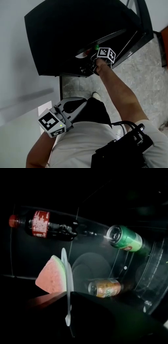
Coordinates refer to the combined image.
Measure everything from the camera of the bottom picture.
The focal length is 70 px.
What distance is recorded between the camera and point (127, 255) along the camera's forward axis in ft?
1.487

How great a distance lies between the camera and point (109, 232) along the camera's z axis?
0.212m

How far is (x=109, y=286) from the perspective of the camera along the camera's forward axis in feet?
0.844

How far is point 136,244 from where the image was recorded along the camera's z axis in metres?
0.208

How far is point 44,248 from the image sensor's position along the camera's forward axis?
0.251 metres

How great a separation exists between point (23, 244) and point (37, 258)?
0.077 meters

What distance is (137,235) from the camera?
206 millimetres

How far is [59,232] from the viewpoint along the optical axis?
0.492 ft

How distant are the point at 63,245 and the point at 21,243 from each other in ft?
0.521

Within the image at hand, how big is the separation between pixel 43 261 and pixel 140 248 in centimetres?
36.1

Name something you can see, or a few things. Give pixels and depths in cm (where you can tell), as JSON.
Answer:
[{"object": "green can", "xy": [127, 238], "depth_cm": 18.4}, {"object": "plate", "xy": [67, 274]}, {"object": "cola bottle", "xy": [44, 225], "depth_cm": 12.6}, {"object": "red watermelon wedge", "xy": [50, 277]}, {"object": "orange can", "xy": [105, 287], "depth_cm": 24.9}]

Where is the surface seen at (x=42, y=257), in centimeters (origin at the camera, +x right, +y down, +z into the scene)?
(-16.1, -1.1, 26.1)

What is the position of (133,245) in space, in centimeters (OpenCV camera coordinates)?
(15.0, -4.1, 20.5)

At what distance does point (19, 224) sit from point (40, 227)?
0.055m

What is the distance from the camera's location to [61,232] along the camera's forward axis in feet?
0.501
